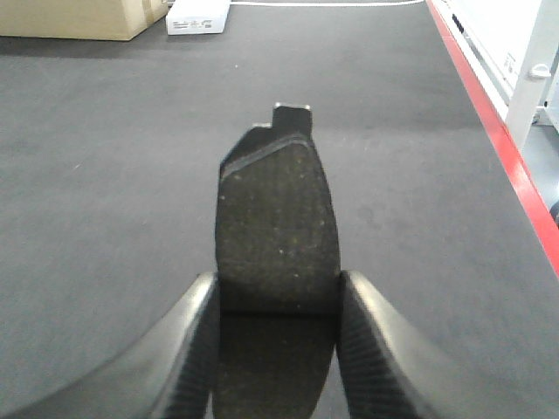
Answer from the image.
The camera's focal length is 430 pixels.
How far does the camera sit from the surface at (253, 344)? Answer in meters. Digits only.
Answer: 0.132
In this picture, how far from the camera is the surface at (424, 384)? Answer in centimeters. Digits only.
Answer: 6.8
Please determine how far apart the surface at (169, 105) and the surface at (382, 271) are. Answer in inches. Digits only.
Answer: 20.2
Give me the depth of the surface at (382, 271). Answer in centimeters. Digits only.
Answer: 45.4
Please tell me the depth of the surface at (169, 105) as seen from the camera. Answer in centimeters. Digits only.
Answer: 78.4
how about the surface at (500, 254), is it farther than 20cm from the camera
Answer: Yes
